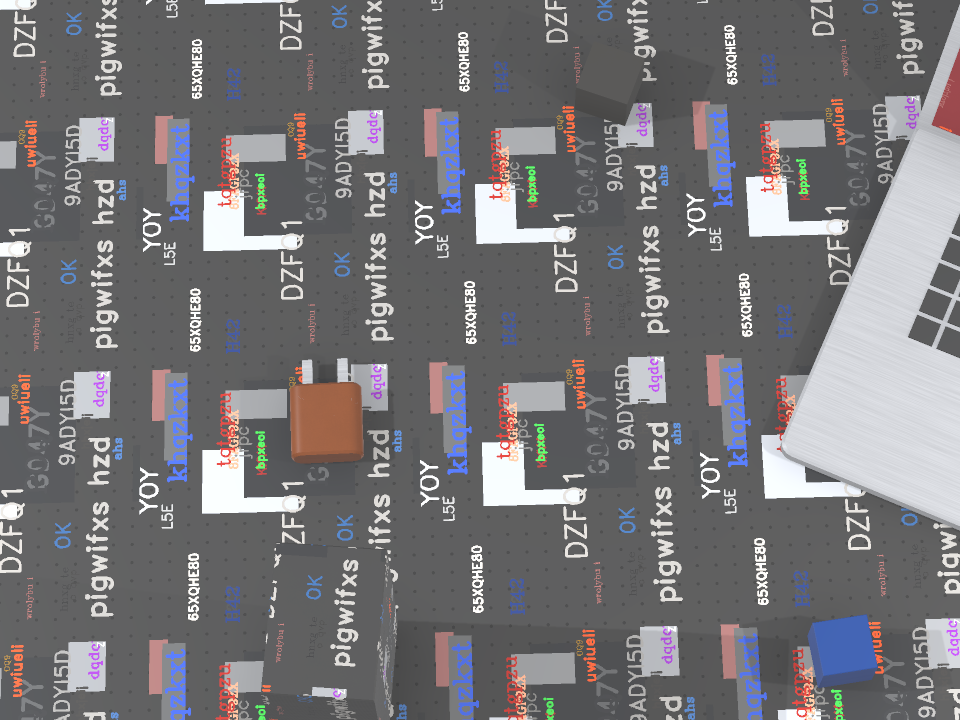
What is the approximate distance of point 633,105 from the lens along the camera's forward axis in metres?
1.907

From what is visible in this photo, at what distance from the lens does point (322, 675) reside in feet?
5.289

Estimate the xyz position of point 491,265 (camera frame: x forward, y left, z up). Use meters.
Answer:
(1.871, -0.007, 0.060)

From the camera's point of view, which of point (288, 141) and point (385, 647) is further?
point (288, 141)

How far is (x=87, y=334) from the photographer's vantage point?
1.858 meters

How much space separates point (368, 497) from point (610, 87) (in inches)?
11.96

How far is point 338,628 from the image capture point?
1.621 m

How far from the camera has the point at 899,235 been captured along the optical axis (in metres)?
1.863

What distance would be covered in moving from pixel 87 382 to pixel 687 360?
376mm

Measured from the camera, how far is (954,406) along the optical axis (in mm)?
1825

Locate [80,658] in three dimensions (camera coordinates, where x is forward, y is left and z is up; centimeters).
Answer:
(178.9, 24.2, -18.1)

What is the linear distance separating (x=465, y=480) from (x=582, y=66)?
0.954ft

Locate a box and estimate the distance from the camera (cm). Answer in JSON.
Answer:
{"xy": [329, 634], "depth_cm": 162.0}

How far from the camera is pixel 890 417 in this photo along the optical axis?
1823 millimetres

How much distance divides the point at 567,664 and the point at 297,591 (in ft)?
0.747

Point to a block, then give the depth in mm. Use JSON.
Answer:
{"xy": [842, 651], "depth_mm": 1753}

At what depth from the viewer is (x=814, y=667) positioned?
1.780 metres

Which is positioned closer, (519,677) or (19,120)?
(519,677)
